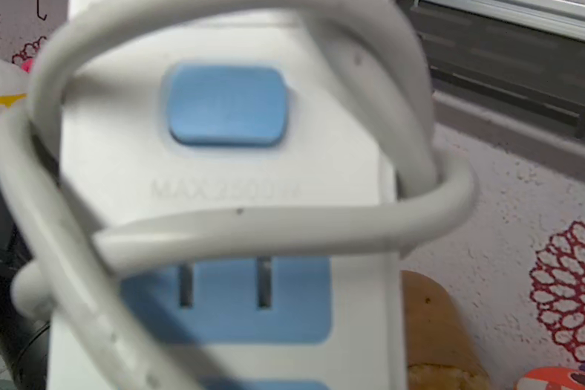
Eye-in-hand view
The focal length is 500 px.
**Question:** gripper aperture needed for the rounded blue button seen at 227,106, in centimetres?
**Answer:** roughly 1.3 cm

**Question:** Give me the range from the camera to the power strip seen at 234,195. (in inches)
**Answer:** The depth is 3.1 in.

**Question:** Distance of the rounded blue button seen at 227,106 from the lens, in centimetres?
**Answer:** The rounded blue button seen at 227,106 sits about 8.1 cm away.

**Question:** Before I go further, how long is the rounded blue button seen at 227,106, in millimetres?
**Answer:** 20 mm or so.

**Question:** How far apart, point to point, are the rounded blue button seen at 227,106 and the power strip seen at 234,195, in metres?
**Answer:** Just about 0.013 m.

